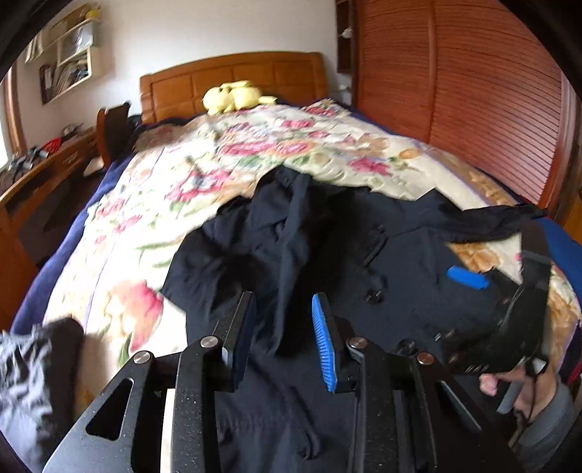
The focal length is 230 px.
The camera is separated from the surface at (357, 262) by 334 mm.
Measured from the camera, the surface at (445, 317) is 246 mm away.
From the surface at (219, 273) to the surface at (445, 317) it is 313 mm.
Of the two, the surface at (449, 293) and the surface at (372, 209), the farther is the surface at (372, 209).
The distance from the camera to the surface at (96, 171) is 926 mm.
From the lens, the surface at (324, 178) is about 564 mm away.
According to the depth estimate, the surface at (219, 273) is 276 mm from the camera.
